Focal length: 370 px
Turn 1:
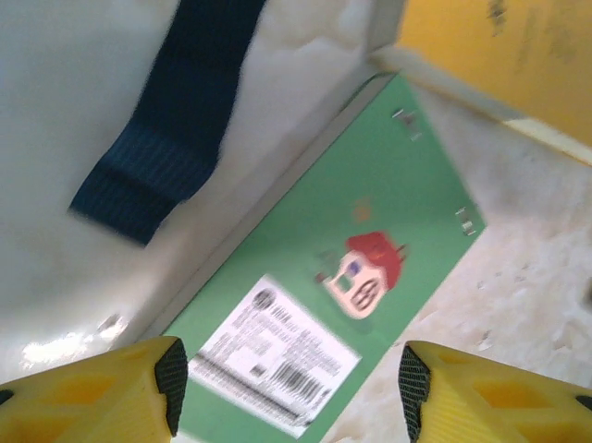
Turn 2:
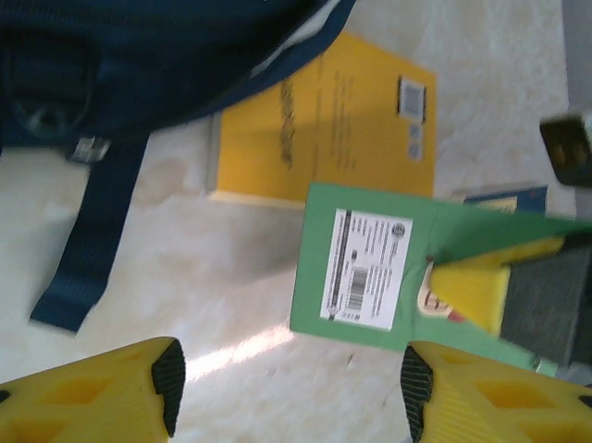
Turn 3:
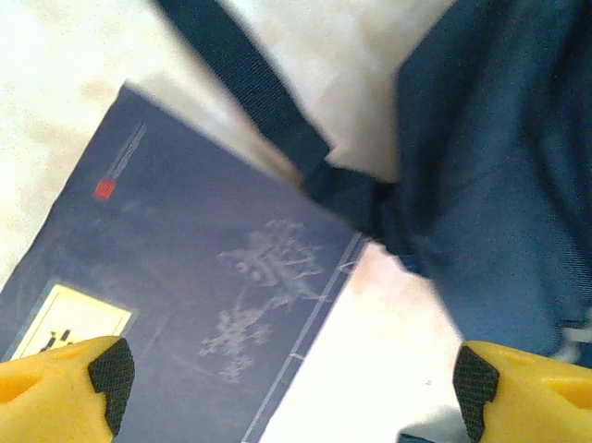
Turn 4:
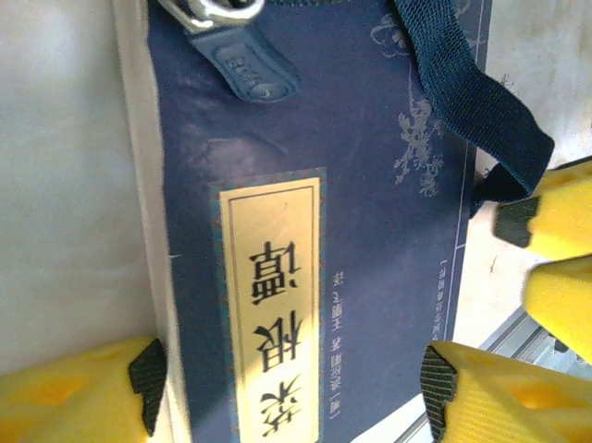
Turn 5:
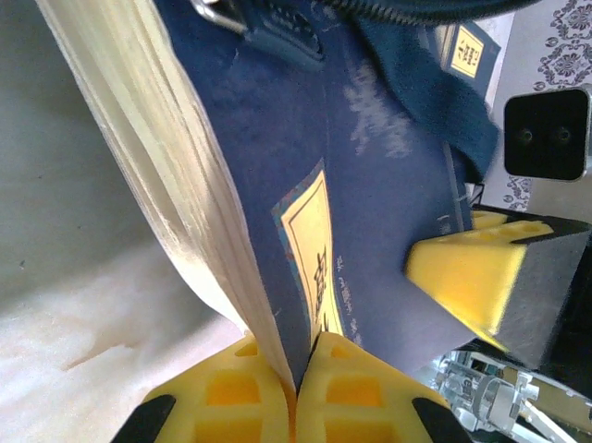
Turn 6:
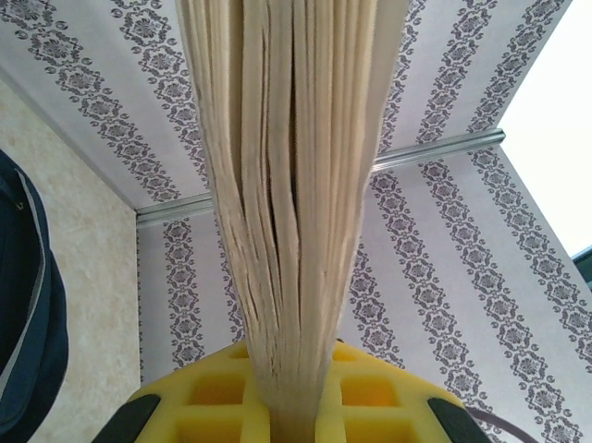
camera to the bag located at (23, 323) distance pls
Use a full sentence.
From the viewpoint of this photo, the bag located at (23, 323) is 11.5in away.
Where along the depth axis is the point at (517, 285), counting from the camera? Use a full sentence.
From where the picture was taken, the point at (517, 285) is about 30.9in away.
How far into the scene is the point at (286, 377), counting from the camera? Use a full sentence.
From the lens, the point at (286, 377) is about 2.5in away.
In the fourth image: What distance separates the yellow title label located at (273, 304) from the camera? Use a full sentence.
The z-distance from the camera to the yellow title label located at (273, 304) is 4.1in.
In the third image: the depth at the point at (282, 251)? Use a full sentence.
The camera sees the point at (282, 251) at a depth of 6.7in.
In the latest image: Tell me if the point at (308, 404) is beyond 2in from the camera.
Yep
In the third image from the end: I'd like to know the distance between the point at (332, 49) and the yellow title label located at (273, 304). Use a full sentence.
The real-world distance between the point at (332, 49) and the yellow title label located at (273, 304) is approximately 2.8in.
